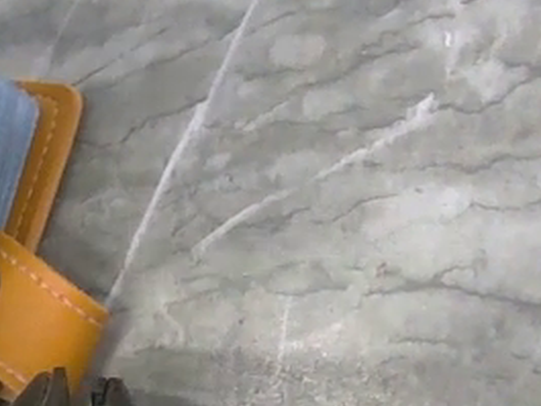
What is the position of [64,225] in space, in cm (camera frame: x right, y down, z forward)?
(-4.0, 0.4, 17.0)

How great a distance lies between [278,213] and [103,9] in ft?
0.200

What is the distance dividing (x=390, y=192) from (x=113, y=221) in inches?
2.04

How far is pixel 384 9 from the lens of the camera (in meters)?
0.159

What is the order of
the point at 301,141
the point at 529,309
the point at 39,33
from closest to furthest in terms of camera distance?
the point at 529,309 → the point at 301,141 → the point at 39,33

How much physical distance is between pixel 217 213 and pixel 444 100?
0.042 metres

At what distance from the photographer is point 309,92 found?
160 millimetres

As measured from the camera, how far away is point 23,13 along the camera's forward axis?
0.624 ft

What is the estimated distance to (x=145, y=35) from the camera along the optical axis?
17.6 cm

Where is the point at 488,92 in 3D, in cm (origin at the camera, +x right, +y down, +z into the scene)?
(3.3, -1.7, 14.8)

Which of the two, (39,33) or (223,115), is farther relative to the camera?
(39,33)

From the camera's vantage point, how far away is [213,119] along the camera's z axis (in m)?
0.165

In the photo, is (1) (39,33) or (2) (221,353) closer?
(2) (221,353)

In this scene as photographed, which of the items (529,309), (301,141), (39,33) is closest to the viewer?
(529,309)

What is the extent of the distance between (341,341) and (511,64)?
0.050 meters

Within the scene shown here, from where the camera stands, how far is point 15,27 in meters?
0.190

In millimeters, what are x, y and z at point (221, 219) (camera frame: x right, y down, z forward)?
(-9, 3, 158)

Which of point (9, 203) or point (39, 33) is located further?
point (39, 33)

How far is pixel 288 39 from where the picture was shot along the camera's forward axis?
0.539 ft

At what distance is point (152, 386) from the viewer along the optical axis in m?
0.153

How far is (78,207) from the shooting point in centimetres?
17.0

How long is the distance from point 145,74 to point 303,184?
0.136 feet
